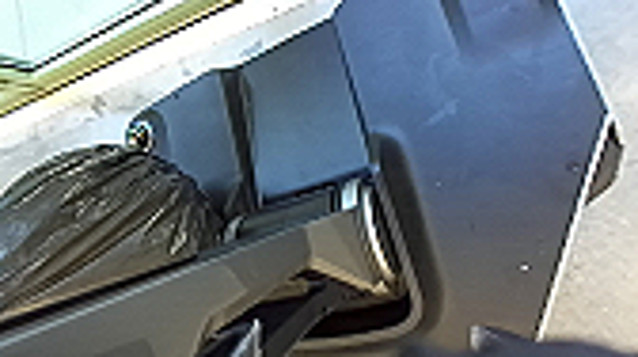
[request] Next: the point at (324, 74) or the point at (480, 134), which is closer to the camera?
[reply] point at (480, 134)
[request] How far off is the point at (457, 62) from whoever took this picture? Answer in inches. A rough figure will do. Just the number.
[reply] 15
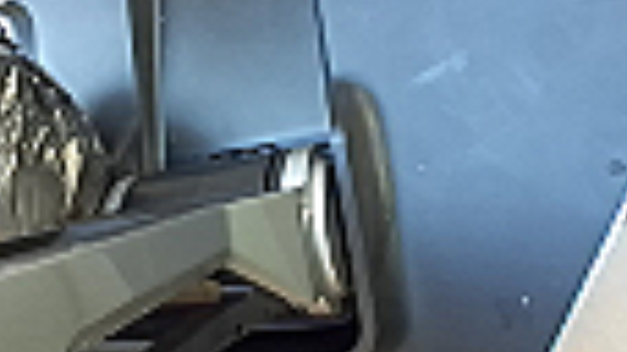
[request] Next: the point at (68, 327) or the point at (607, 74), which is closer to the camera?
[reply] point at (68, 327)
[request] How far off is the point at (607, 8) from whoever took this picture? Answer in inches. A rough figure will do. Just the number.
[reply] 15
